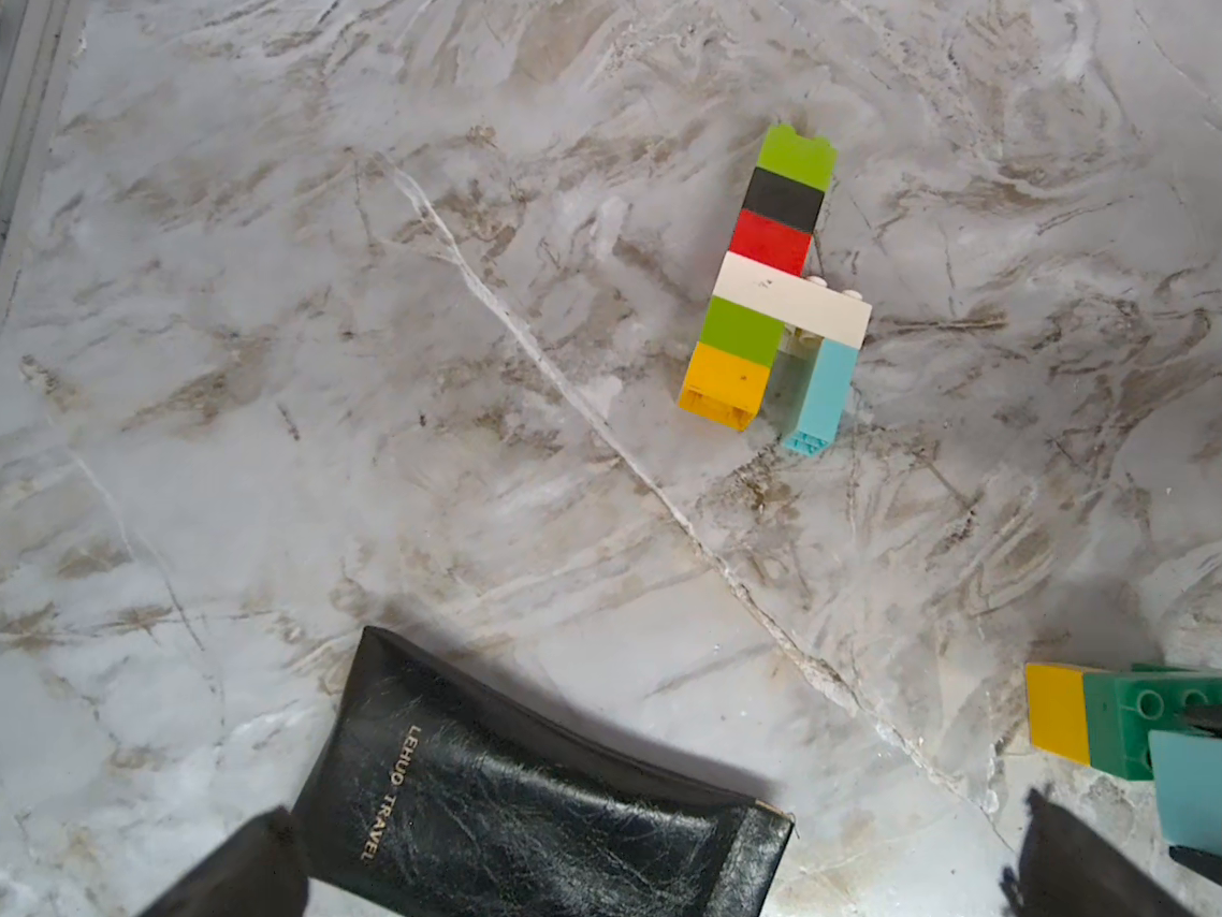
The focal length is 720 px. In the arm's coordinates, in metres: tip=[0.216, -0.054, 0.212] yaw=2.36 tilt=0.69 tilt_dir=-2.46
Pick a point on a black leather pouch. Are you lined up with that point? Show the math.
Black leather pouch: at (533, 848)
Where the gripper would land if it went straight down: (614, 681)
Gap right in the image ~ -0.030 m
Gap up in the image ~ -0.054 m
Image right, in the arm's axes = (cos(yaw), sin(yaw)) = (cos(2.36), sin(2.36)) = (-0.710, 0.704)
Image up, in the arm's axes = (-sin(yaw), cos(yaw)) = (-0.704, -0.710)
Move = gap right * image right + gap up * image up = -0.030 * (-0.710, 0.704) + (-0.054) * (-0.704, -0.710) = (0.059, 0.017) m
Goal = tip + move = (0.216, -0.054) + (0.059, 0.017) = (0.275, -0.037) m
Length of the move = sqrt(0.059**2 + 0.017**2) = 0.061 m
Lined up (within 0.02 m)? 0.061 >= 0.02, so no
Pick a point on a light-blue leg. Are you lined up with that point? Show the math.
Light-blue leg: at (819, 387)
Where the gripper would land if it went straight down: (614, 681)
Gap right in the image ~ 0.081 m
Gap up in the image ~ 0.110 m
Image right, in the arm's axes = (cos(yaw), sin(yaw)) = (cos(2.36), sin(2.36)) = (-0.710, 0.704)
Image up, in the arm's axes = (-sin(yaw), cos(yaw)) = (-0.704, -0.710)
Move = gap right * image right + gap up * image up = 0.081 * (-0.710, 0.704) + 0.110 * (-0.704, -0.710) = (-0.135, -0.021) m
Goal = tip + move = (0.216, -0.054) + (-0.135, -0.021) = (0.081, -0.075) m
Length of the move = sqrt((-0.135)**2 + (-0.021)**2) = 0.137 m
Lined up (within 0.02 m)? 0.137 >= 0.02, so no
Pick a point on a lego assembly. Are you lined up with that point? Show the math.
Lego assembly: at (769, 282)
Where the gripper would land if it went straight down: (614, 681)
Gap right in the image ~ 0.061 m
Gap up in the image ~ 0.151 m
Image right, in the arm's axes = (cos(yaw), sin(yaw)) = (cos(2.36), sin(2.36)) = (-0.710, 0.704)
Image up, in the arm's axes = (-sin(yaw), cos(yaw)) = (-0.704, -0.710)
Move = gap right * image right + gap up * image up = 0.061 * (-0.710, 0.704) + 0.151 * (-0.704, -0.710) = (-0.150, -0.064) m
Goal = tip + move = (0.216, -0.054) + (-0.150, -0.064) = (0.066, -0.118) m
Length of the move = sqrt((-0.150)**2 + (-0.064)**2) = 0.163 m
Lined up (within 0.02 m)? 0.163 >= 0.02, so no
